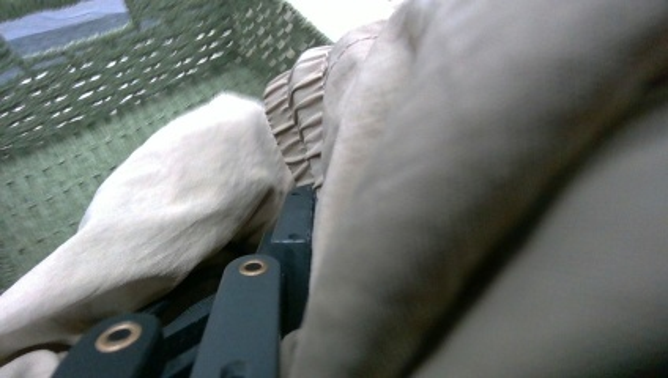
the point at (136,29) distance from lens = 27.3 cm
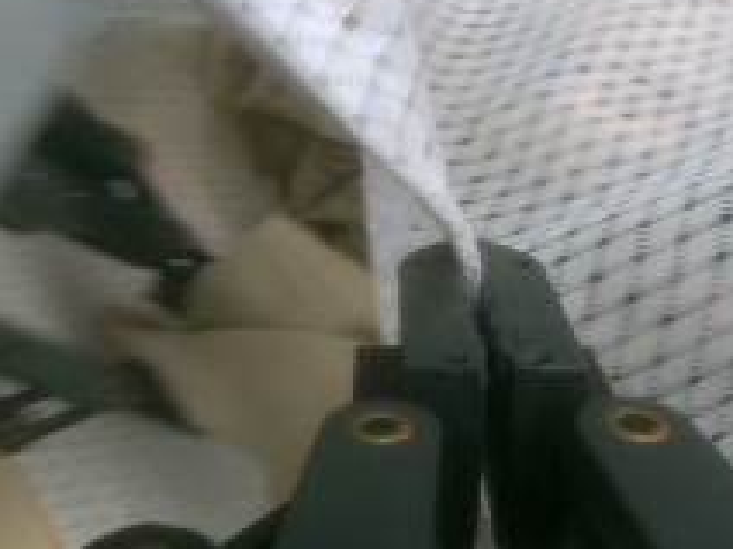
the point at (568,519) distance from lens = 7.5 cm
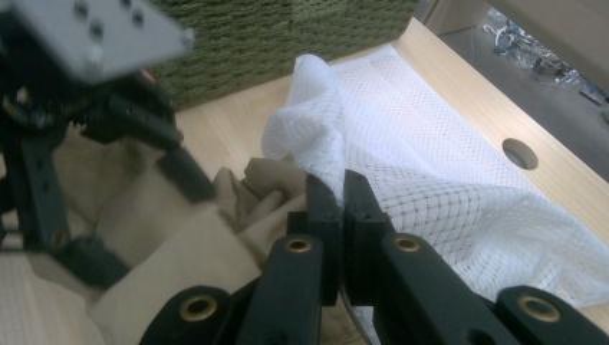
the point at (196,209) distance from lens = 22.0 cm
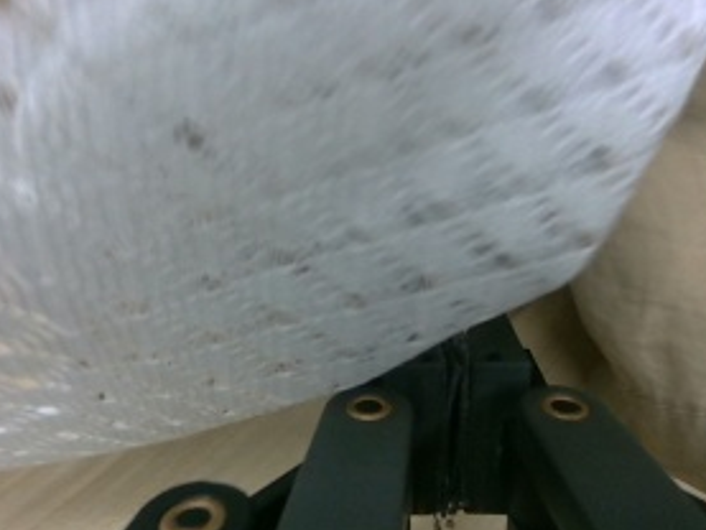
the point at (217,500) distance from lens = 5.8 cm
